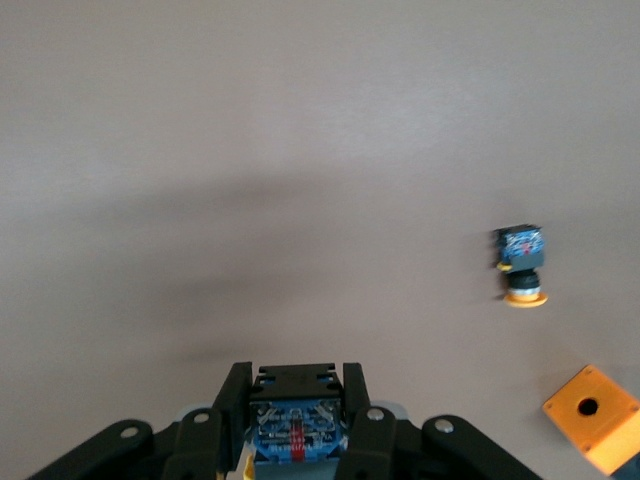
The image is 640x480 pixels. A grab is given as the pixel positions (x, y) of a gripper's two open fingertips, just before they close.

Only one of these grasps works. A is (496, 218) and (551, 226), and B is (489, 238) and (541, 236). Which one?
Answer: B

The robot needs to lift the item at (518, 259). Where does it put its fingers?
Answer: [[474, 250], [552, 281]]

